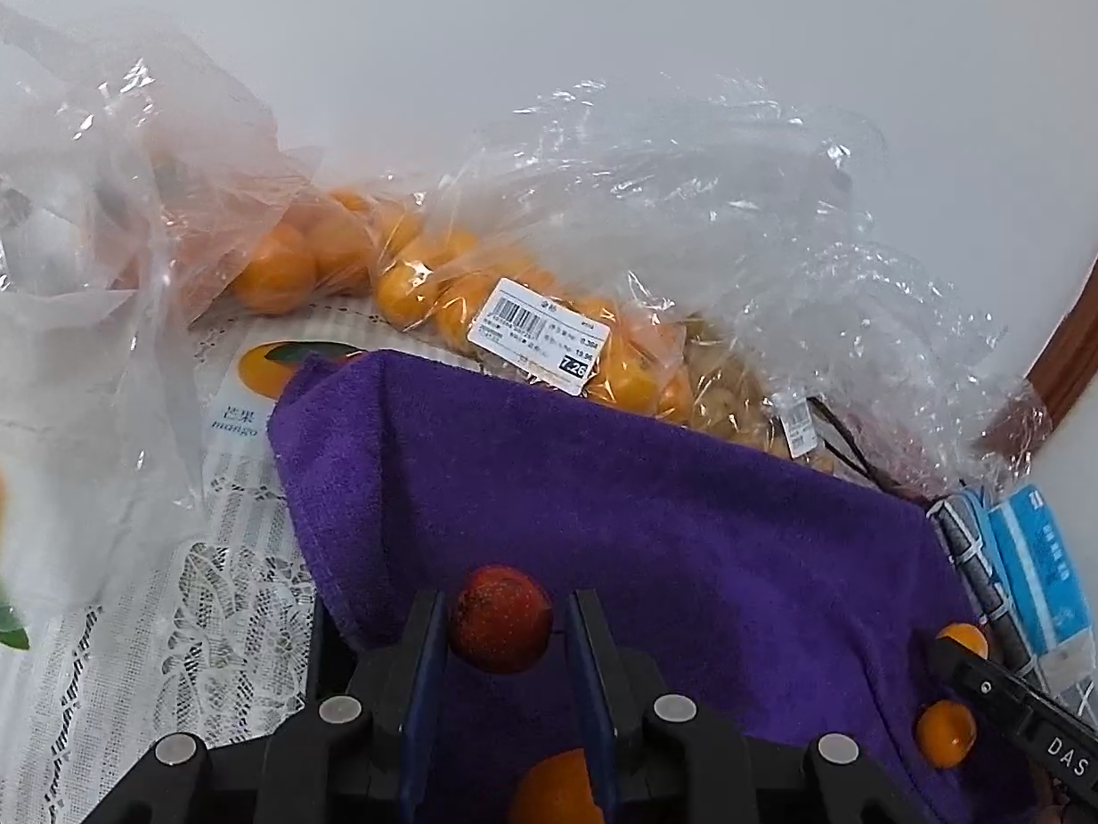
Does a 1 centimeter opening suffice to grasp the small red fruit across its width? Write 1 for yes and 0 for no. 0
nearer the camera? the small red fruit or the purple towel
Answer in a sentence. The small red fruit is closer.
